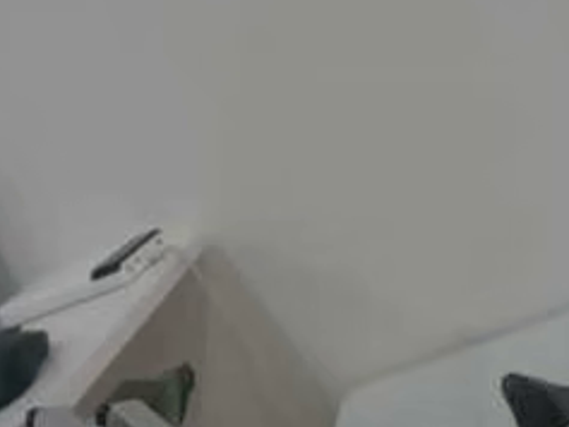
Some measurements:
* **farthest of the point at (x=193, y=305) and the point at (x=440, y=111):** point at (x=193, y=305)
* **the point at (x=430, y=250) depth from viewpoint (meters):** 0.73
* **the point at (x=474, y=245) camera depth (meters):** 0.71
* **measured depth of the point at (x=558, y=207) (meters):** 0.69
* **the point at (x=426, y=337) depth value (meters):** 0.75
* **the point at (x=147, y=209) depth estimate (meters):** 0.78
